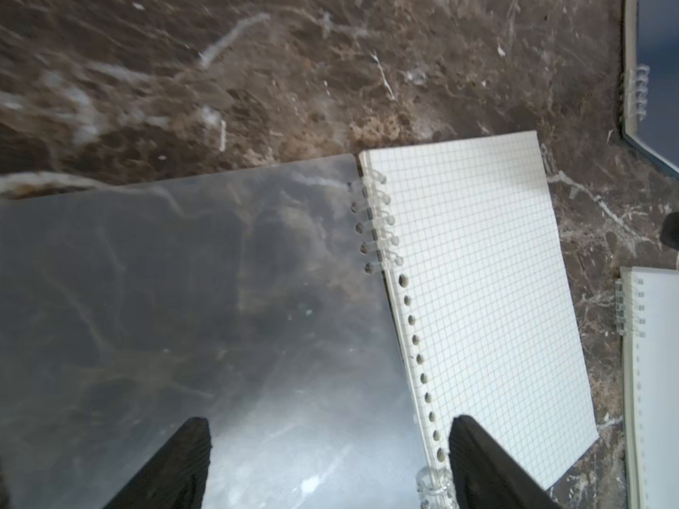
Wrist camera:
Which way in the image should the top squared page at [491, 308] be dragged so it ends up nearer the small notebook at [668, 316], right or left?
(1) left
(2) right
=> (2)
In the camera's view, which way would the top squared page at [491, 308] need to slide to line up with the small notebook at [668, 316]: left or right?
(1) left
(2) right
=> (2)
